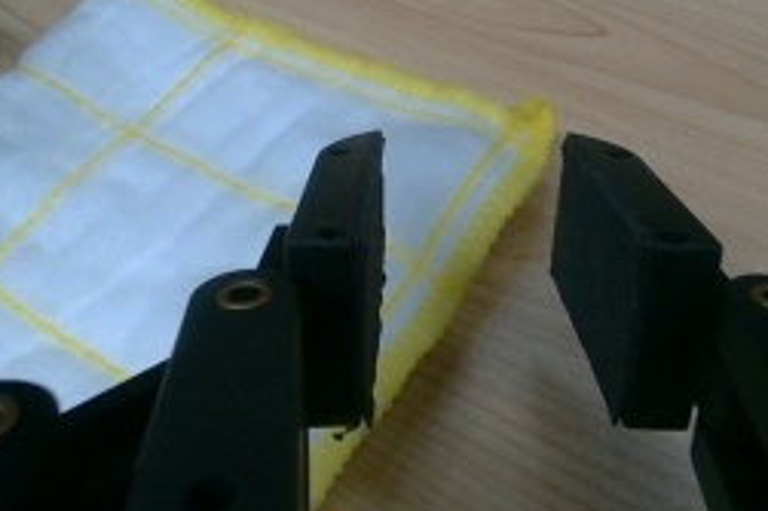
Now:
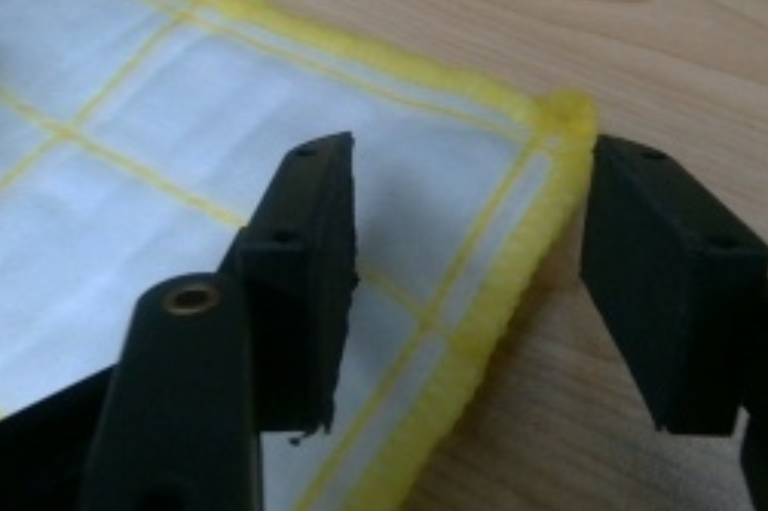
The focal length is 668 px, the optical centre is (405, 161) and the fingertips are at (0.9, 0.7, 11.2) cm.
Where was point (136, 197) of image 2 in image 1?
[189, 182]
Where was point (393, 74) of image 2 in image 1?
[397, 89]
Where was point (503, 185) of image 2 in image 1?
[478, 165]
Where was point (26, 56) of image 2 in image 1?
[100, 73]
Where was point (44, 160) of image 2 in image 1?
[115, 153]
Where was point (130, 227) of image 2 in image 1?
[184, 206]
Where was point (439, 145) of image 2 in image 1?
[430, 138]
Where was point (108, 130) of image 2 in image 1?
[166, 130]
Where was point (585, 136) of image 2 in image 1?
[546, 131]
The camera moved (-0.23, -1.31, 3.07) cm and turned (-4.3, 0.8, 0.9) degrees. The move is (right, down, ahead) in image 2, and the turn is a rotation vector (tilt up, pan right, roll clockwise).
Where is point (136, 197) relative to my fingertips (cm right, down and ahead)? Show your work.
In image 1: (189, 182)
Lens distortion: small
With the camera's turn undone = (189, 182) rotated by (4.3, -0.8, -0.9) degrees = (179, 135)
Parallax in y = 135 − 197 = -62 px
Pixels from centre = 135 − 161 = -26 px
Depth = (focal length × move down − pixels from centre × move ahead) ÷ parallax = (668 × (-1.31) − (-26) × 3.07) ÷ (-62) = (-875.08 − (-79.82)) ÷ (-62) = -795.26 ÷ (-62) = 12.8 cm
Right of the camera = (x − centre x) × depth ÷ focal length = (136 − 405) × 12.8 ÷ 668 = -5.2 cm
Down from the camera = (y − centre y) × depth ÷ focal length = (197 − 161) × 12.8 ÷ 668 = 0.7 cm
Offset = (right, down, depth) − fingertips = (-5.2, 0.7, 12.8) − (0.9, 0.7, 11.2) = (-6.1, 0.0, 1.6) cm
Would the fingertips close on that exact spot? no
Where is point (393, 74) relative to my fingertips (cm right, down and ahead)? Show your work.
In image 1: (397, 89)
Lens distortion: small
With the camera's turn undone = (397, 89) rotated by (4.3, -0.8, -0.9) degrees = (386, 38)
Parallax in y = 38 − 74 = -36 px
Pixels from centre = 38 − 161 = -123 px
Depth = (focal length × move down − pixels from centre × move ahead) ÷ parallax = (668 × (-1.31) − (-123) × 3.07) ÷ (-36) = (-875.08 − (-377.61)) ÷ (-36) = -497.47 ÷ (-36) = 13.8 cm
Right of the camera = (x − centre x) × depth ÷ focal length = (393 − 405) × 13.8 ÷ 668 = -0.2 cm
Down from the camera = (y − centre y) × depth ÷ focal length = (74 − 161) × 13.8 ÷ 668 = -1.8 cm
Offset = (right, down, depth) − fingertips = (-0.2, -1.8, 13.8) − (0.9, 0.7, 11.2) = (-1.1, -2.5, 2.6) cm
Would the fingertips close on that exact spot? no
